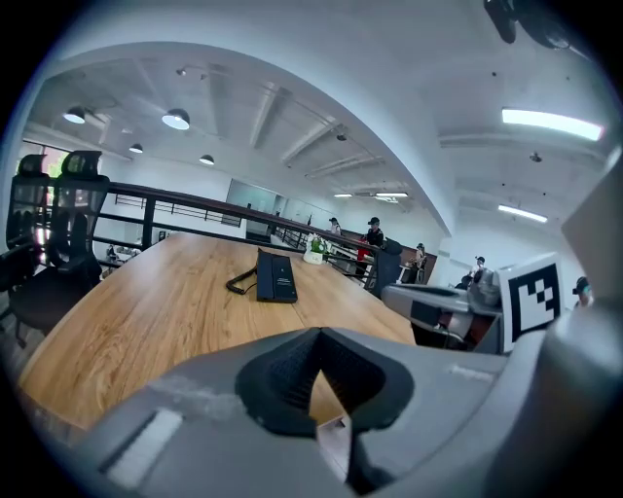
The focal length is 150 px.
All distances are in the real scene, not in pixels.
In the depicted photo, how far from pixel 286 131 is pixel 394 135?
3.654 metres

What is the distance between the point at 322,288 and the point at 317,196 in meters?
6.308

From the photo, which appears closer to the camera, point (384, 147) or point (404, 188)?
point (384, 147)

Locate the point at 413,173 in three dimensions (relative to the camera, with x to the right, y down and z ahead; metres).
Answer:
(1.483, -1.131, 1.773)

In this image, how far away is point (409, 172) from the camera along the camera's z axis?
5.693 feet

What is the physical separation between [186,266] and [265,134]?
17.908 ft

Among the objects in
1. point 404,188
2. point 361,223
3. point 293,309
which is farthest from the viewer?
point 361,223

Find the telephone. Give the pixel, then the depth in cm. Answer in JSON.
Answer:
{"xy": [275, 277], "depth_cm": 45.5}

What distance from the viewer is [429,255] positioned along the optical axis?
4.220 metres

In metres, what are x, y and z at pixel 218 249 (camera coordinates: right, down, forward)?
(-0.492, -0.003, 0.691)

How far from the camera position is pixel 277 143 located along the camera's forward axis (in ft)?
14.613

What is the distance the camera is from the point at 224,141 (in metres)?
4.346

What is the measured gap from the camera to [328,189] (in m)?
6.442

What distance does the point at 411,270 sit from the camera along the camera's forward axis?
4264 mm

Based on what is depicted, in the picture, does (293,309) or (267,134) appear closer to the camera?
(293,309)

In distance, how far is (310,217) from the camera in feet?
20.488

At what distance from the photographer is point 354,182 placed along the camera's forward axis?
549.5cm

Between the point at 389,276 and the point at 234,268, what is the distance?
1.660 m
